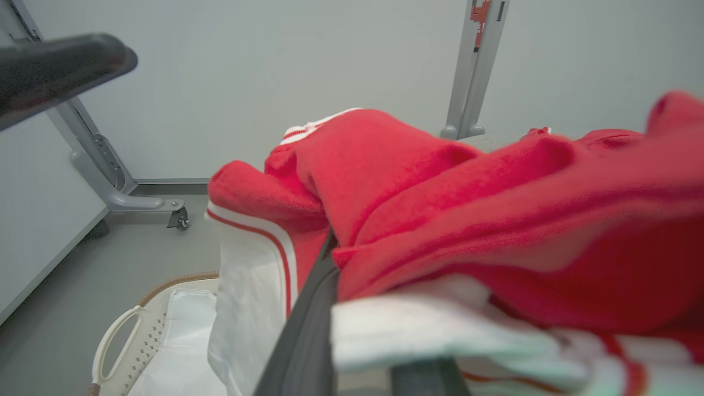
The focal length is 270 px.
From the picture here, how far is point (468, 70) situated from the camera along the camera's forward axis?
604 mm

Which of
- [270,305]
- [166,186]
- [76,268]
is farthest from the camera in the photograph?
[166,186]

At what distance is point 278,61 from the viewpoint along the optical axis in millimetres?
603

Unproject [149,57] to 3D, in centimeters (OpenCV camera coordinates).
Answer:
(-46.3, -32.4, 60.3)

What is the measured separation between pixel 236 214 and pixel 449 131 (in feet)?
2.141

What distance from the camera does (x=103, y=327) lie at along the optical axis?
553 mm

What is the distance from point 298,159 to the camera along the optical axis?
0.402 ft

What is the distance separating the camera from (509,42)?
1.838ft

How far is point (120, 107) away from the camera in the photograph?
0.683m

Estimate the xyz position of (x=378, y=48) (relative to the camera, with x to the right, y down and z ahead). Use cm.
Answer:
(5.9, -32.4, 57.9)

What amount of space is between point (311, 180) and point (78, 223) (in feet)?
2.814

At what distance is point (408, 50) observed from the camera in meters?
0.579

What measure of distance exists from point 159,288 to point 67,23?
2.075 ft

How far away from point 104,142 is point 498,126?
3.533 feet

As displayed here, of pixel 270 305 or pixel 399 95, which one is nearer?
pixel 270 305

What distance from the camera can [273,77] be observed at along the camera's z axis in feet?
2.051

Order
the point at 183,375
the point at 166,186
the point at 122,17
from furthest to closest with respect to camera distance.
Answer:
the point at 166,186, the point at 122,17, the point at 183,375

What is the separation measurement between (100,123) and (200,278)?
1.962 feet

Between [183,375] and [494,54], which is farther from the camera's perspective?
[494,54]

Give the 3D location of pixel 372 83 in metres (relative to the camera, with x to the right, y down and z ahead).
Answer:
(0.048, -0.266, 0.625)

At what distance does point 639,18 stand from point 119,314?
49.55 inches

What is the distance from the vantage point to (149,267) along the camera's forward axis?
0.672 metres
